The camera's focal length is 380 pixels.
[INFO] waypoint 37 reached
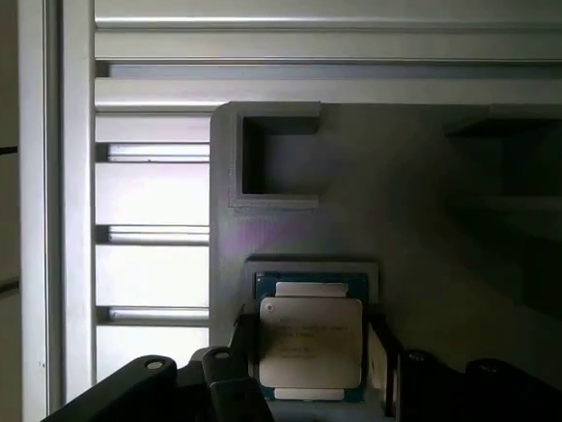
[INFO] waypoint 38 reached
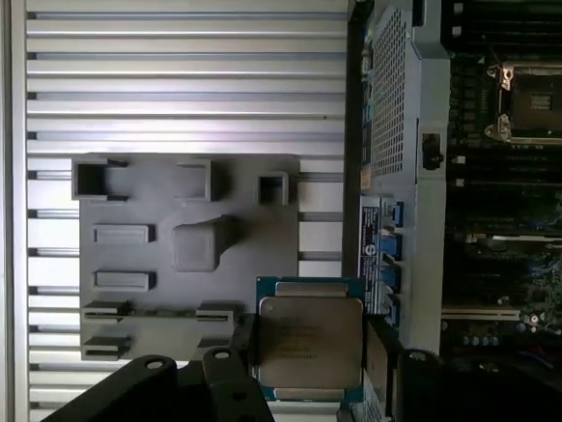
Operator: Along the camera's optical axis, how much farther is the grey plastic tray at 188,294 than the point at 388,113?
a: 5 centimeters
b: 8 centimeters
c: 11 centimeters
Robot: c: 11 centimeters
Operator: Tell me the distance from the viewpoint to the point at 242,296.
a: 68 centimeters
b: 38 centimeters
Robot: b: 38 centimeters
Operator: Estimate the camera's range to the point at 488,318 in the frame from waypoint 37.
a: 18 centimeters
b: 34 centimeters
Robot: a: 18 centimeters
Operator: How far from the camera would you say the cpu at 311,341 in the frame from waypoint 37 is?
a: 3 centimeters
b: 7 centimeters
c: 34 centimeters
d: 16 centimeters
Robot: d: 16 centimeters
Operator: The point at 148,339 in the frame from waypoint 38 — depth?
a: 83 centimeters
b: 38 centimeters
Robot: b: 38 centimeters
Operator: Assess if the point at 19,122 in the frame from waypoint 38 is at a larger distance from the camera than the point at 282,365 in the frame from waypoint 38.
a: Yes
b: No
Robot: a: Yes
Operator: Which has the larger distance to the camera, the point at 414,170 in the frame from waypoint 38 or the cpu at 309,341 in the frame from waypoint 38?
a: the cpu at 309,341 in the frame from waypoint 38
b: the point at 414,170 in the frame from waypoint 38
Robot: b: the point at 414,170 in the frame from waypoint 38
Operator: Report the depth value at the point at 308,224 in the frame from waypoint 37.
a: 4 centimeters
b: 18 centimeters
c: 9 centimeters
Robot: b: 18 centimeters
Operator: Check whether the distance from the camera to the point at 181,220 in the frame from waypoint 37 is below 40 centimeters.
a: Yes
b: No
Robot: a: Yes
